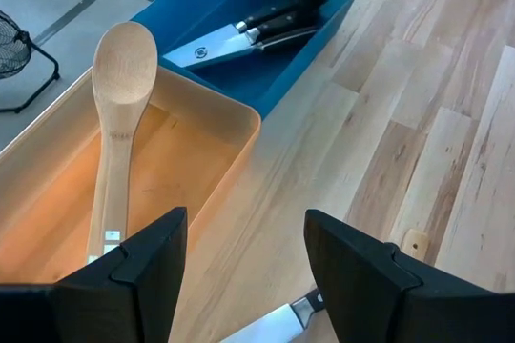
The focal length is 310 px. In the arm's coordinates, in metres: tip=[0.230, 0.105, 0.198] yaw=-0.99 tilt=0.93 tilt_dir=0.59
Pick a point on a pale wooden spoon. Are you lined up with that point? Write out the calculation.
Pale wooden spoon: at (116, 124)
Where the gripper would land if it went straight down: (234, 317)
Offset right in the image ≈ -0.108 m
Offset up in the image ≈ 0.157 m
Image right, in the arm's axes = (cos(yaw), sin(yaw)) = (cos(-0.99), sin(-0.99)) = (0.549, -0.836)
Image up, in the arm's axes = (-sin(yaw), cos(yaw)) = (0.836, 0.549)
Move = offset right × image right + offset up × image up = -0.108 × (0.549, -0.836) + 0.157 × (0.836, 0.549) = (0.072, 0.176) m
Goal = tip + move = (0.230, 0.105) + (0.072, 0.176) = (0.302, 0.281) m
Length of the move = √(0.072² + 0.176²) = 0.190 m
Lined up (within 0.02 m)? 0.190 ≥ 0.02, so no
